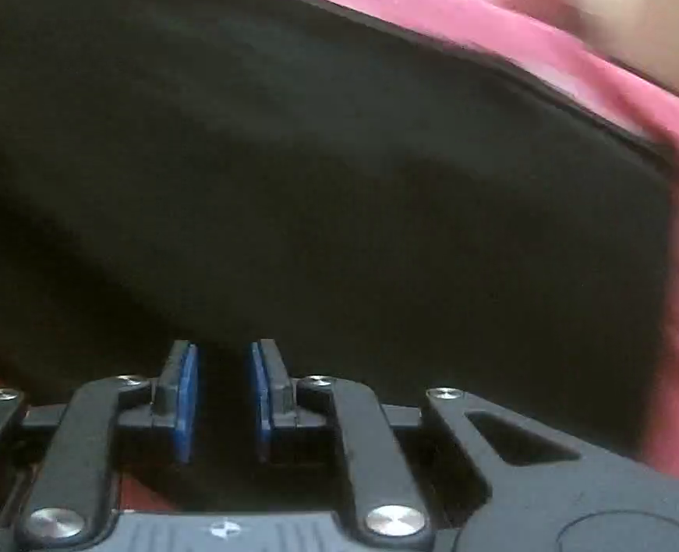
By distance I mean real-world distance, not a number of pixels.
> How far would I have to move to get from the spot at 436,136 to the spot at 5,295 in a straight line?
Somewhere around 22.0cm.
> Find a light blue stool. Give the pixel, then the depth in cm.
The camera can't see the light blue stool from here.
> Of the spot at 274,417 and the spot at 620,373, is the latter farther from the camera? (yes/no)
yes
